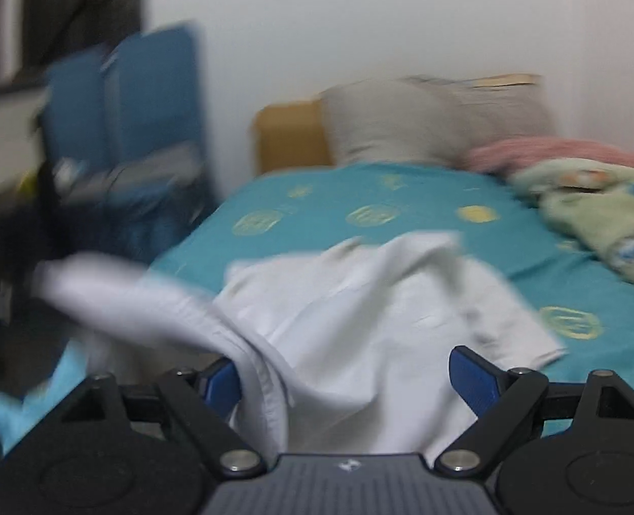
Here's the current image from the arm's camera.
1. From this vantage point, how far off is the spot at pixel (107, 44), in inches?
The spot at pixel (107, 44) sits about 47.1 in away.
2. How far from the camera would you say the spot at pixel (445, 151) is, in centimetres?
It's about 91.2 cm away.
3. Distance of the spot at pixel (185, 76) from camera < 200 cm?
yes
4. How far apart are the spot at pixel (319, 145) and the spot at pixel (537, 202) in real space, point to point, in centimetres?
Somewhere around 61.8 cm.
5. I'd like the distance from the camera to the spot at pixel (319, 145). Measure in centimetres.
Estimated at 103.3 cm.
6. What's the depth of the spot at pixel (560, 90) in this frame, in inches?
39.2 in.
